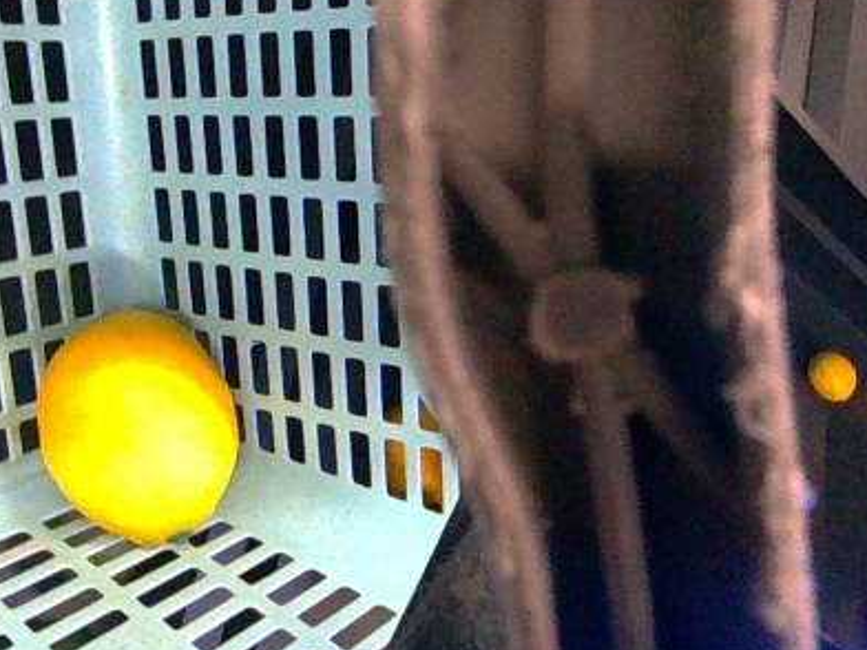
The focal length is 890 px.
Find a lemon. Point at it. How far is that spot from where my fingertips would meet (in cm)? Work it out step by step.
Where the fingertips would meet: at (531, 459), depth ≈ 10.2 cm
Lemon: at (136, 425), depth ≈ 29.1 cm
Forward = object depth − fingertip depth = 29.1 − 10.2 = 18.9 cm
Right of the fingertips ≈ -11.1 cm
Down from the fingertips ≈ 2.3 cm
Straight-line distance = √(forward² + right² + down²) = √(18.9² + (-11.1)² + 2.3²) = 22.0 cm
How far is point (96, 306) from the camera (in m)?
0.328
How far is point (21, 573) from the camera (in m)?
0.287
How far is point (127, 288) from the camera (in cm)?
33.0
